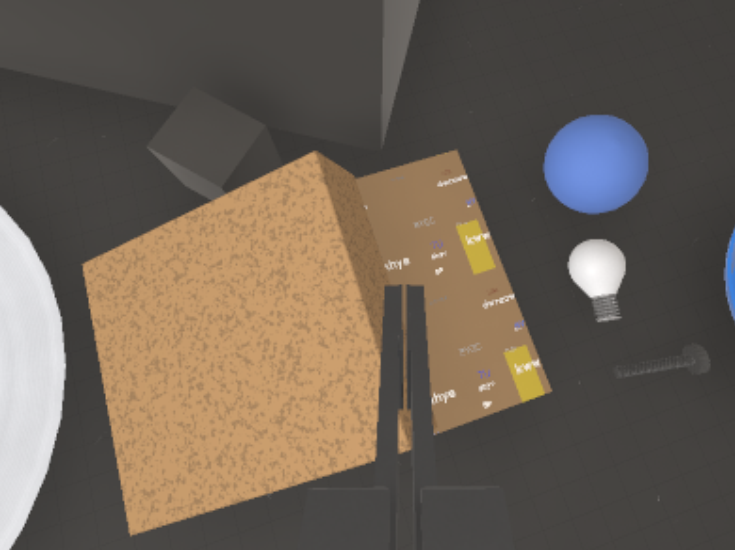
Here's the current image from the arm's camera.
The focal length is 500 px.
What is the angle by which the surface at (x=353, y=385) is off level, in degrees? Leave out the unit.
22

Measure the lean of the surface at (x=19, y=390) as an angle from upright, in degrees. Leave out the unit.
69

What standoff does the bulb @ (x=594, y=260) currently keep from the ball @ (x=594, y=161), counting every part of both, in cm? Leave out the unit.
1.3

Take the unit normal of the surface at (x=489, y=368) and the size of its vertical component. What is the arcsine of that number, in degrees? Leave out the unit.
90

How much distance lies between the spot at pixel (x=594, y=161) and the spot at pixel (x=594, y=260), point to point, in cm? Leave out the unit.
4.8

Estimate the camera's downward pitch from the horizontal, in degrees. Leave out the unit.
78

